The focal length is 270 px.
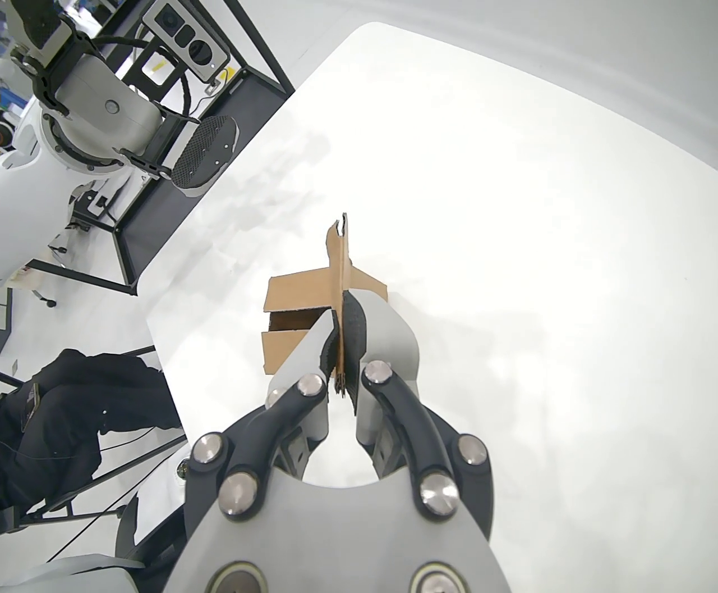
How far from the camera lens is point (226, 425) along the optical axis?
32.8 centimetres

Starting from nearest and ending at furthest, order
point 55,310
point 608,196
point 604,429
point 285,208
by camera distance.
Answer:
point 604,429
point 608,196
point 285,208
point 55,310

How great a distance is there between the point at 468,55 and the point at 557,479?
18.42 inches

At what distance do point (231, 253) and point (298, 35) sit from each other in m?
1.97

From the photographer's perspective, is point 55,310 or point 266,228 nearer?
point 266,228

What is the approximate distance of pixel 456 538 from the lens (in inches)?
1.96

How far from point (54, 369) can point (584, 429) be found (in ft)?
3.75

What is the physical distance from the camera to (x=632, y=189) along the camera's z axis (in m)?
0.22

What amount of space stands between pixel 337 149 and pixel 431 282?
23.8 centimetres

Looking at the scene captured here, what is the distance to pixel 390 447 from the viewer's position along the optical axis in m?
0.07

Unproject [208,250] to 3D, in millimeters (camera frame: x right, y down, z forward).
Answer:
(-226, -67, 424)

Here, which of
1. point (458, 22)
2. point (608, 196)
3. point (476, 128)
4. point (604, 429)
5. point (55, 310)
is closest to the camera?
point (604, 429)

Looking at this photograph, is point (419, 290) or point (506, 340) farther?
point (419, 290)

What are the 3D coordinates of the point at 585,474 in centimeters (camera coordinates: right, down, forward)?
(17.8, 13.6, 19.0)

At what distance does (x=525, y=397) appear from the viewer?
219 mm

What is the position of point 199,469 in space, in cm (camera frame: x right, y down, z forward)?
(-3.6, 4.2, 6.3)

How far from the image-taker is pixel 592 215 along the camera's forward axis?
0.23 meters

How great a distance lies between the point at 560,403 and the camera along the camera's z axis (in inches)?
8.20

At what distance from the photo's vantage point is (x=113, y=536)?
1.04 m

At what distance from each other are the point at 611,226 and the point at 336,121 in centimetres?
35.7

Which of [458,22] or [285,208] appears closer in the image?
[285,208]

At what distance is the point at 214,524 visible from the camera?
5.4 centimetres

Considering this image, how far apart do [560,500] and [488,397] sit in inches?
3.42
